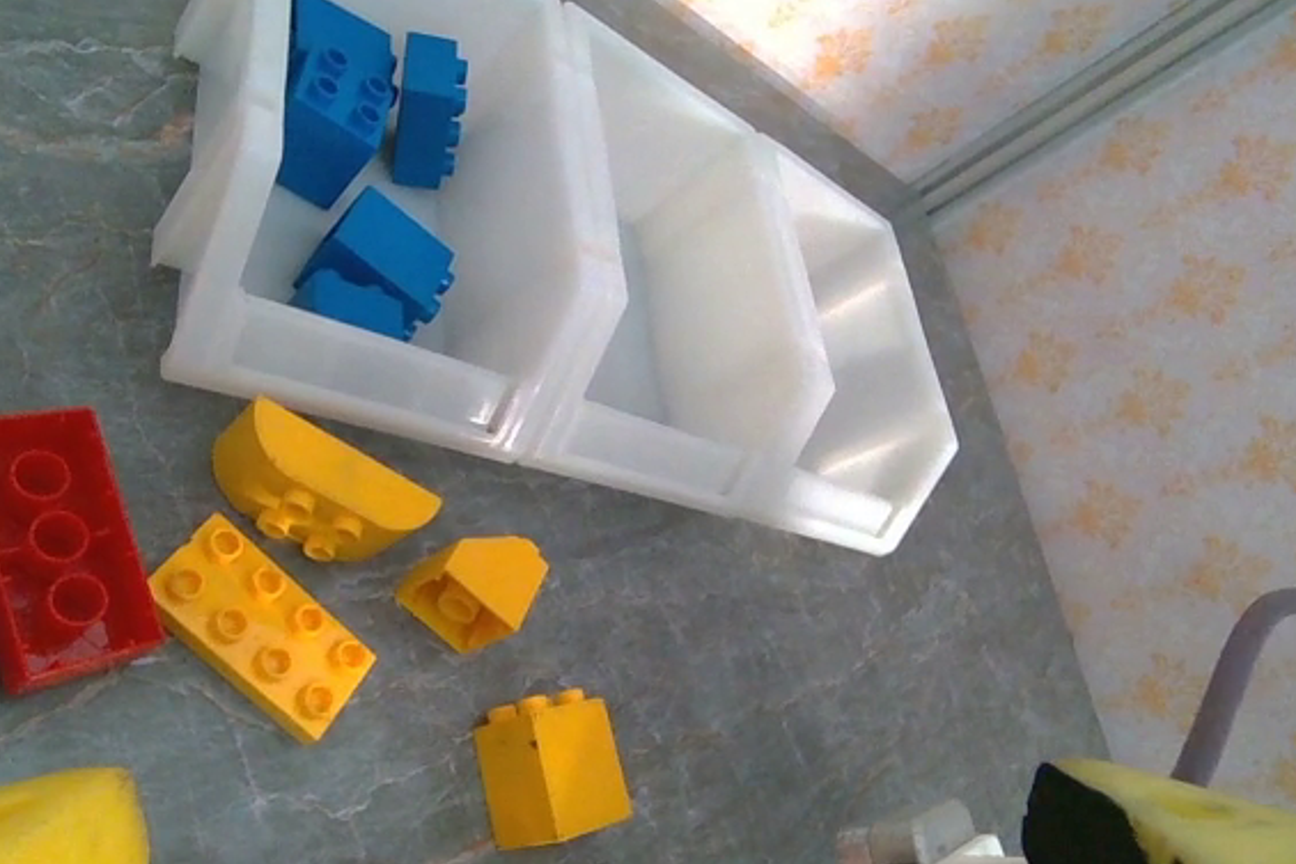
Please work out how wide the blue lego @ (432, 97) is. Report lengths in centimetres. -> 2.2 centimetres
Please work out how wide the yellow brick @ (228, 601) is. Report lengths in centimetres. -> 3.3 centimetres
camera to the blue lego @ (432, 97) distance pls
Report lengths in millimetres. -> 327 millimetres
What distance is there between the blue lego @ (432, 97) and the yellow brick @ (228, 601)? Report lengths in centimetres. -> 19.5 centimetres
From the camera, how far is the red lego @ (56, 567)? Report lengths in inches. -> 8.3 inches
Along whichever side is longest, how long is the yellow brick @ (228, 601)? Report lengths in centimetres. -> 6.3 centimetres
